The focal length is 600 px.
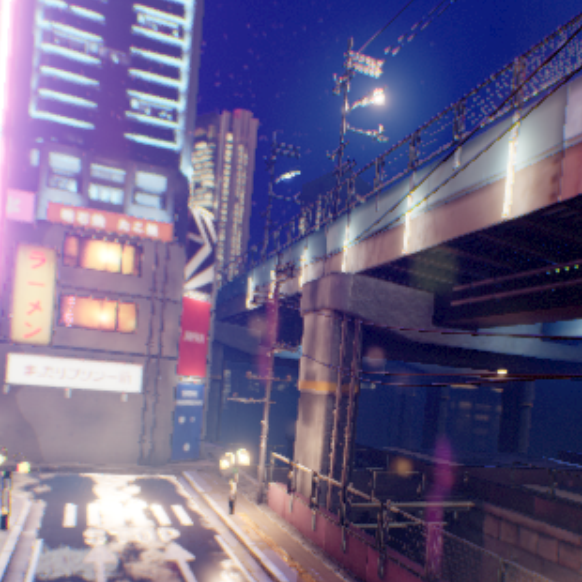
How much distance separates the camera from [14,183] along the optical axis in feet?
190

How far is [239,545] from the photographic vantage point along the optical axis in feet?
57.6

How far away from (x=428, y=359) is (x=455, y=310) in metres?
3.56

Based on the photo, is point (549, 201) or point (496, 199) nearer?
point (549, 201)

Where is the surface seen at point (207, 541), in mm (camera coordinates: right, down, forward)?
(-2597, 7821, 17836)

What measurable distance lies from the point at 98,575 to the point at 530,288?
1449 centimetres

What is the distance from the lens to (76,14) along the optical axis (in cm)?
6160

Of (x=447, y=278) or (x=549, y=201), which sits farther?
(x=447, y=278)

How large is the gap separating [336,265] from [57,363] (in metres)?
15.1

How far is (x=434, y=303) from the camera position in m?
23.9

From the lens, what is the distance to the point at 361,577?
14328 millimetres

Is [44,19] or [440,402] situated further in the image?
[440,402]

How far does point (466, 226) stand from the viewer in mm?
16465

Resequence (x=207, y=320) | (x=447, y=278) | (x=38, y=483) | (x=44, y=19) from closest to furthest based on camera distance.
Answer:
(x=447, y=278) < (x=38, y=483) < (x=207, y=320) < (x=44, y=19)

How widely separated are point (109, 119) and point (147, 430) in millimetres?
38315

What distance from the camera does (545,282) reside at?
59.0ft

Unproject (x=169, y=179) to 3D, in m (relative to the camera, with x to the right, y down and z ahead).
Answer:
(-11.32, -10.03, 62.23)

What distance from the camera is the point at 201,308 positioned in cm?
3492

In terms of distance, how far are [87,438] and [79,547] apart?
1484 centimetres

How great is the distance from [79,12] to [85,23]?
39.0 inches

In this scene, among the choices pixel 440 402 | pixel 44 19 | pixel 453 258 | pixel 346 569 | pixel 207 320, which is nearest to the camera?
pixel 346 569

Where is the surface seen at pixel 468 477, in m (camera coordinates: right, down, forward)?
(8.77, 9.20, 27.80)

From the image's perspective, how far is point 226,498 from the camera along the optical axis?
23785 mm
